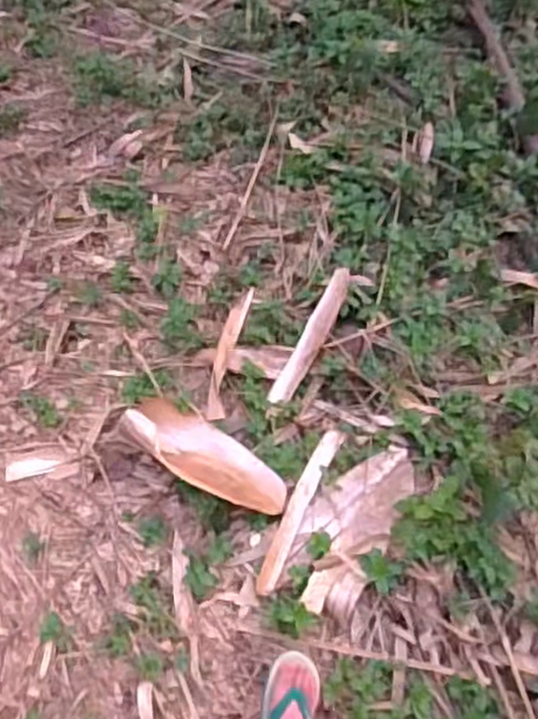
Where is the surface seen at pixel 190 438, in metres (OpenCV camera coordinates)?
(-0.180, 0.180, 1.629)

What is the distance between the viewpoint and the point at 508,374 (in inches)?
68.97

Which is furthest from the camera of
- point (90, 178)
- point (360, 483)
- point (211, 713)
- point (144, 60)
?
point (144, 60)

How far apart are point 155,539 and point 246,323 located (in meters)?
0.553

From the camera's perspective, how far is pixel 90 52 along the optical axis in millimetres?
2333

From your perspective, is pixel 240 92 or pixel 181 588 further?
pixel 240 92

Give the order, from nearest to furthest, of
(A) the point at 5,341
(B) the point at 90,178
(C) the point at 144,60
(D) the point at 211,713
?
(D) the point at 211,713, (A) the point at 5,341, (B) the point at 90,178, (C) the point at 144,60

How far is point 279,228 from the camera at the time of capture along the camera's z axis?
196.9 cm

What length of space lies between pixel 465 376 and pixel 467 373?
10mm

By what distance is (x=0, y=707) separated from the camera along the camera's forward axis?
1.354 m

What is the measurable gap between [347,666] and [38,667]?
0.607m

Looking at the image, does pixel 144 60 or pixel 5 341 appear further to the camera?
pixel 144 60

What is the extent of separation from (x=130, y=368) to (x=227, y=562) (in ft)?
1.729

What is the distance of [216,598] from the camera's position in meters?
1.485

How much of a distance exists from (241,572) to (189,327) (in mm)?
618

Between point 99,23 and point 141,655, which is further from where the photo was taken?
point 99,23

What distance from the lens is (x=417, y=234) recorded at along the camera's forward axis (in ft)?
6.200

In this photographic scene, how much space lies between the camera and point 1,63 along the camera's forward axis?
2.266 meters

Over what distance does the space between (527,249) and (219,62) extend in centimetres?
113.6

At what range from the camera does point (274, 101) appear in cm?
223.0

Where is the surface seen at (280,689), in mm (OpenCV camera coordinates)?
(19, 589, 1294)

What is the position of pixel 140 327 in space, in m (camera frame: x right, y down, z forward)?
(-0.326, -0.082, 1.802)

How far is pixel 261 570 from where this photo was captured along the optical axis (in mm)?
1500
